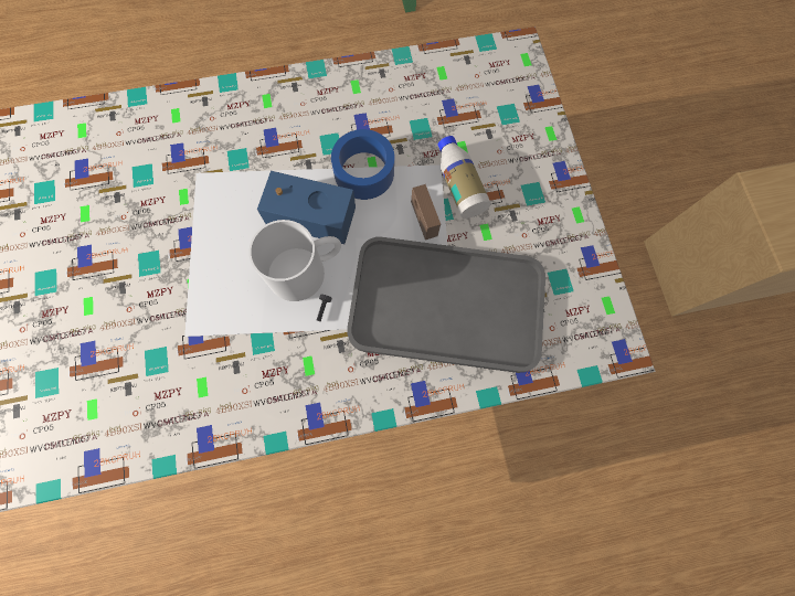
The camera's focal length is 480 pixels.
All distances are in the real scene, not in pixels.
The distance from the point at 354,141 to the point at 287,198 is 15.4 centimetres.
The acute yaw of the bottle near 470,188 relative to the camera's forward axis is 24 degrees.
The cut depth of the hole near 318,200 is 0.6 centimetres.
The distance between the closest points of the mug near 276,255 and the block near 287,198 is 1.8 centimetres.
